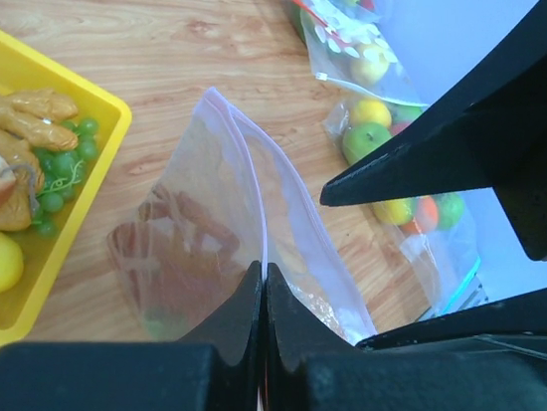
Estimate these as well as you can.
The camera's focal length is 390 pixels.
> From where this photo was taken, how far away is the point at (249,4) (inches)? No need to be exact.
26 inches
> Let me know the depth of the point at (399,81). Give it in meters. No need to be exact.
0.73 meters
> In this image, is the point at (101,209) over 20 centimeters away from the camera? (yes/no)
yes
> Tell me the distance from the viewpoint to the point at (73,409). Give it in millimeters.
30 millimeters
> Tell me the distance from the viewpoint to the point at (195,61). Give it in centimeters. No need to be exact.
55 centimeters
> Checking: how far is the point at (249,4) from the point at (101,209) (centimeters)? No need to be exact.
45 centimeters
